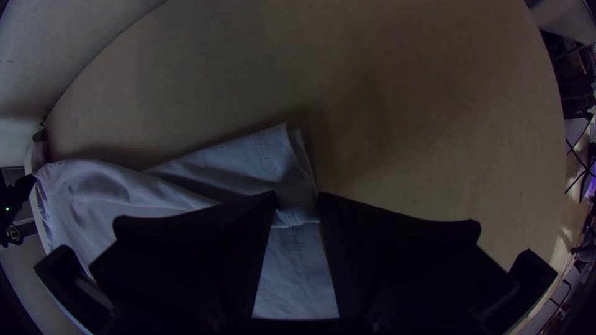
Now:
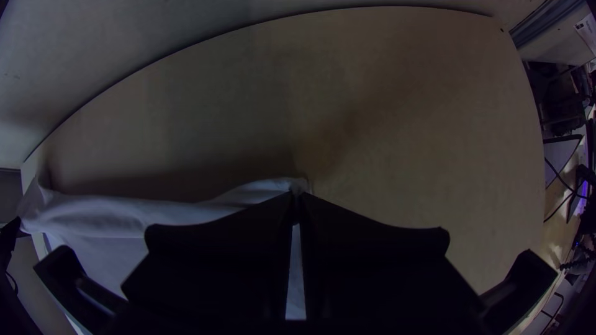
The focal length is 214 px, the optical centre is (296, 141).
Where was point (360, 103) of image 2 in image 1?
[357, 27]
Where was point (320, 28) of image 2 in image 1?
out of view
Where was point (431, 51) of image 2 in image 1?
out of view
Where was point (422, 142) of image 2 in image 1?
[435, 72]
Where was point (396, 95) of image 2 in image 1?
[399, 20]
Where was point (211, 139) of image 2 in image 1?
[190, 80]
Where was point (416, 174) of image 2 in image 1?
[433, 109]
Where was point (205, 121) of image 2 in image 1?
[185, 62]
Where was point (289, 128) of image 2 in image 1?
[276, 56]
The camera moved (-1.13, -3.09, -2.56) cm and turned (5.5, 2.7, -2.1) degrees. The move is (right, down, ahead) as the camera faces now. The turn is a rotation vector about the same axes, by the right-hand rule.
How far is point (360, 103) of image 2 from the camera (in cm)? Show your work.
Match in image 1: (357, 27)
Lens distortion: too large to triangulate
Estimated depth ≈ 15.0 cm
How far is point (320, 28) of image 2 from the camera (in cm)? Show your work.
Match in image 1: out of view, so can't triangulate
Estimated depth ≈ 15.8 cm
